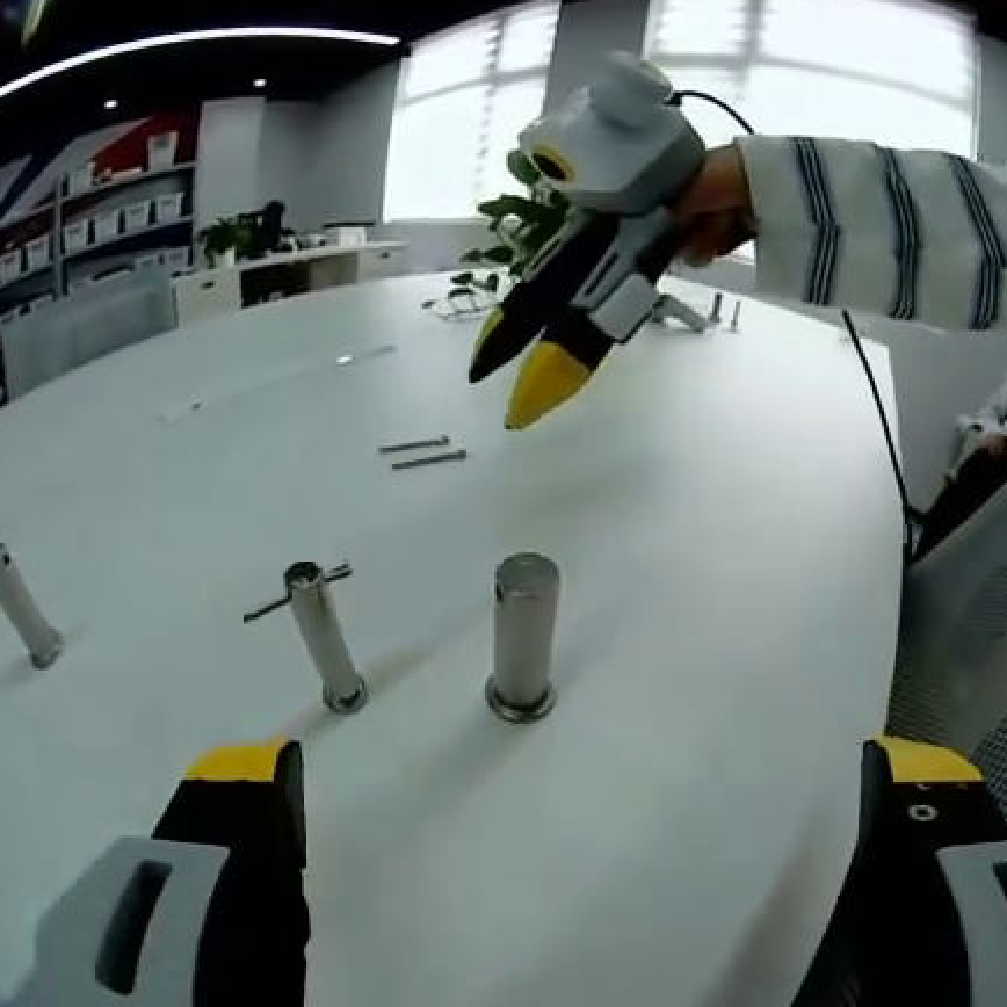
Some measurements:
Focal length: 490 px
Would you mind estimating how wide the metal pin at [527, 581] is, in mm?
18 mm
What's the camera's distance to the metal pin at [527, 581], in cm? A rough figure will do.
14 cm
